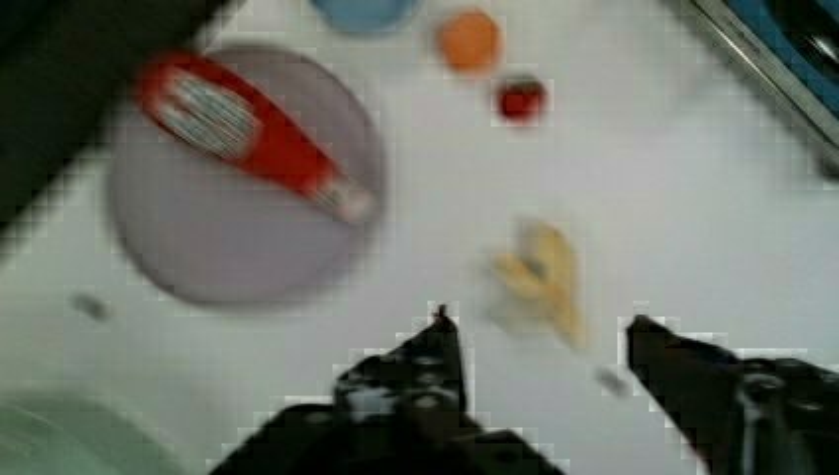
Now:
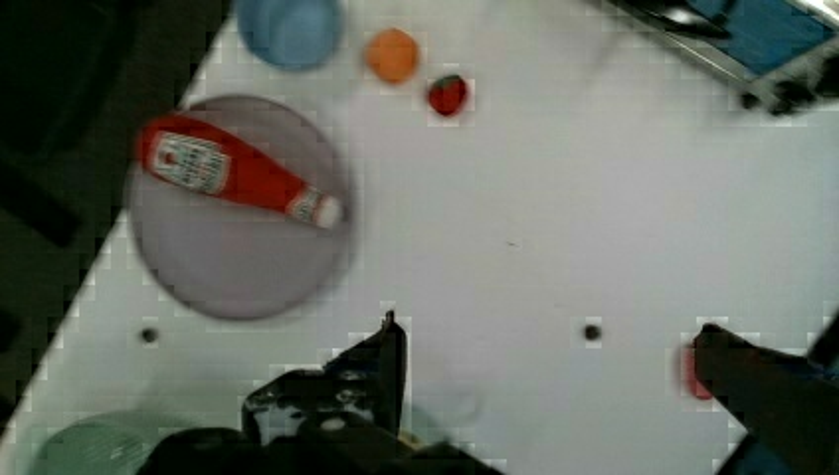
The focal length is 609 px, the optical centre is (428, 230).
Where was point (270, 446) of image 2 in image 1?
on the gripper
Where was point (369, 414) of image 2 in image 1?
on the gripper
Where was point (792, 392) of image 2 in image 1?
on the gripper
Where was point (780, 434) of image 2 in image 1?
on the gripper
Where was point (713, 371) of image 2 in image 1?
on the gripper
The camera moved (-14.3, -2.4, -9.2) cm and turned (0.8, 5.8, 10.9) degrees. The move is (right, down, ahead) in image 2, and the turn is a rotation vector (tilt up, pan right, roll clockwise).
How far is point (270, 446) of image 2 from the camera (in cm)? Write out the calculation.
In image 1: it moves with the camera, so can't triangulate
Depth ≈ 10.2 cm
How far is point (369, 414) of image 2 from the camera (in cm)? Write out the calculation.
In image 1: it moves with the camera, so can't triangulate
Depth ≈ 10.9 cm
